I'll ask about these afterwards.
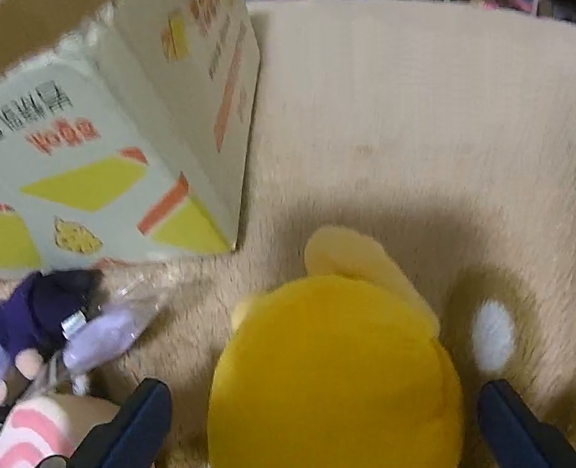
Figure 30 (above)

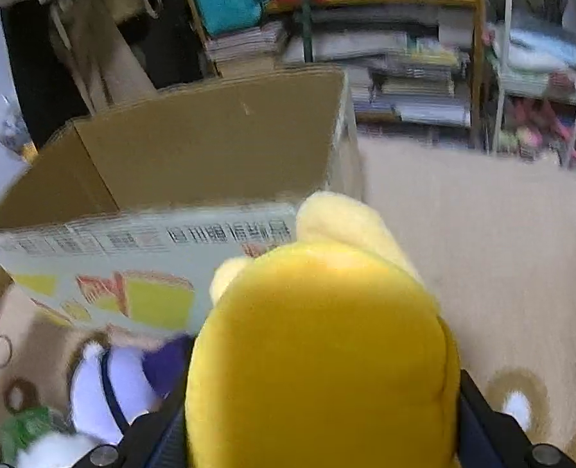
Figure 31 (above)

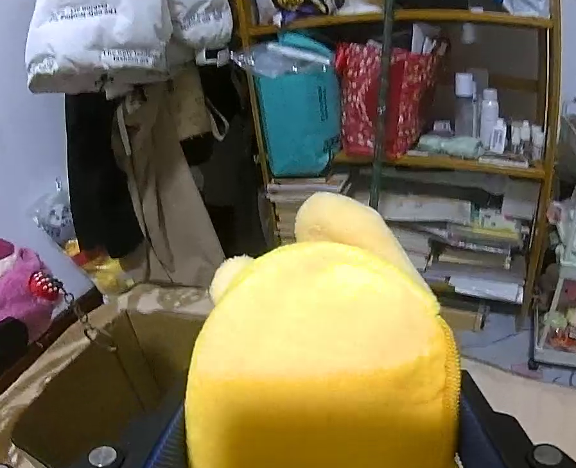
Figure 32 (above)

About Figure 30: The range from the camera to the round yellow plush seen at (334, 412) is 102 mm.
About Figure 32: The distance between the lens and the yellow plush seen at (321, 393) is 86 mm.
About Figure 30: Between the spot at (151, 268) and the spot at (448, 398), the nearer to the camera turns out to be the spot at (448, 398).
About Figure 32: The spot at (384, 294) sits 97 mm from the camera.
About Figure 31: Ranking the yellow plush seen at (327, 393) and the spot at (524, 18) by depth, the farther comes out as the spot at (524, 18).
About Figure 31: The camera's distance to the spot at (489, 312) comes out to 228 mm.
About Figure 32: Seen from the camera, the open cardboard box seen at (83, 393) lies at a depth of 240 mm.
